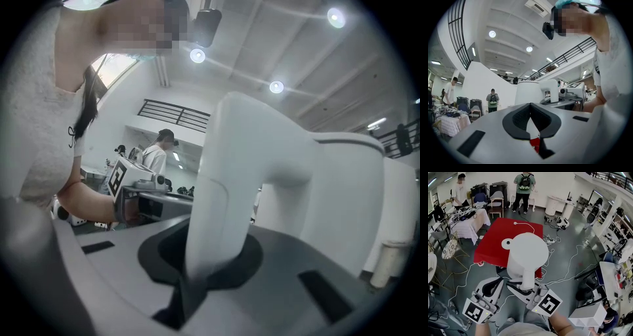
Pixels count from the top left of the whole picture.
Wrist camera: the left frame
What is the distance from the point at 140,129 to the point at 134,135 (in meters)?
0.64

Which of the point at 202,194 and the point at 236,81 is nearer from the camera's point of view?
the point at 202,194

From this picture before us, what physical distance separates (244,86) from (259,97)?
72.6 cm

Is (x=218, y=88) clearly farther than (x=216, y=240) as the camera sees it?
Yes

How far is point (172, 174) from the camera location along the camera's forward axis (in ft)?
17.19

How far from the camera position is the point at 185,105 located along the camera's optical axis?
118.24 inches

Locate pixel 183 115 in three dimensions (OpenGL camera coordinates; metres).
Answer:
(-0.856, 1.661, -2.941)

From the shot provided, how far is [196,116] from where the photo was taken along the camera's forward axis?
2.98 m

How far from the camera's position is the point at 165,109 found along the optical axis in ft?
9.41

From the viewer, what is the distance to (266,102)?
131.15 inches

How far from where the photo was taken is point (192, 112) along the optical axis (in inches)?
118.19

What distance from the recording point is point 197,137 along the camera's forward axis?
111.58 inches

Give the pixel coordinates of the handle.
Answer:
(223, 198)

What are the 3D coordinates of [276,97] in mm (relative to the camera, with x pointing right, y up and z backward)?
(2893, 2969, -3259)

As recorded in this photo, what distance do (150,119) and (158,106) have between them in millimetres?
592

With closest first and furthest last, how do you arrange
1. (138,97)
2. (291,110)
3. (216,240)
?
1. (216,240)
2. (138,97)
3. (291,110)

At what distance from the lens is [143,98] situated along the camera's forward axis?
102.79 inches

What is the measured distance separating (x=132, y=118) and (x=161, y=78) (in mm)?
1778
